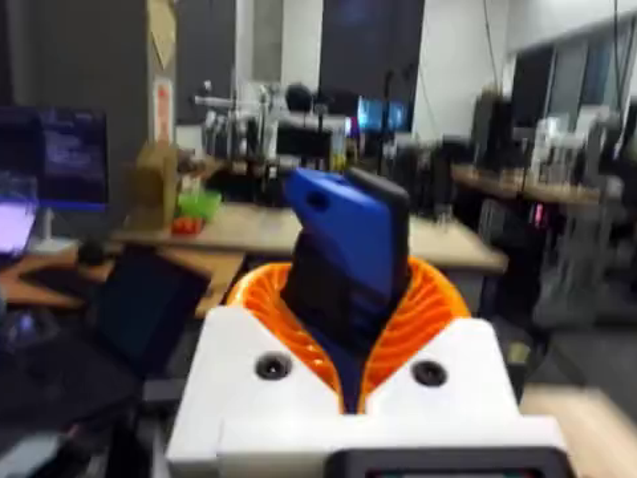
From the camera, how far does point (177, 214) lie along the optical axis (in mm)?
2323

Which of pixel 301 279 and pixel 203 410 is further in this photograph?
pixel 301 279

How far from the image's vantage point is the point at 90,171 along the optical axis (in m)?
1.714

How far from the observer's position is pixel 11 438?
1.332 feet

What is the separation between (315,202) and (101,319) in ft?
3.270

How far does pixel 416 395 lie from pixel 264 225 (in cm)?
231.8

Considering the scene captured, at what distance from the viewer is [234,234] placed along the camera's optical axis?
2204 mm

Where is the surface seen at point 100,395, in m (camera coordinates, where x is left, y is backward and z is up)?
(0.356, -0.812, -0.255)

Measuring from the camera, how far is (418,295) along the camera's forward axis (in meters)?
0.168

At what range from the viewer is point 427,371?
0.141 metres

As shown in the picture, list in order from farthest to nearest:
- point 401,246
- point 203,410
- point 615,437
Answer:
point 615,437 → point 401,246 → point 203,410

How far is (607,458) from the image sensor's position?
738mm

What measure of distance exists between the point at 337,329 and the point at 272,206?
2.738m

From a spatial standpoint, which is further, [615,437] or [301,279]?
[615,437]

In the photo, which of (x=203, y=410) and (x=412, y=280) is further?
(x=412, y=280)

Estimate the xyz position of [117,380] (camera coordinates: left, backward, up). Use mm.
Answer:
(348, -861, -245)

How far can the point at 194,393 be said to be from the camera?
133mm

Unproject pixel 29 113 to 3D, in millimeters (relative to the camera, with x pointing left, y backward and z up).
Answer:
(973, -1674, 425)

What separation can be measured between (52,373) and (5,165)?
45.54 inches

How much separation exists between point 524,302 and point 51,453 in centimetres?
208.5

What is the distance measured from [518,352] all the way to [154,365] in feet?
2.189

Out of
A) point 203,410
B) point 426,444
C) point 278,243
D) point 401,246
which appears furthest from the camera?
point 278,243

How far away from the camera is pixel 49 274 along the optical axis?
1.563 metres
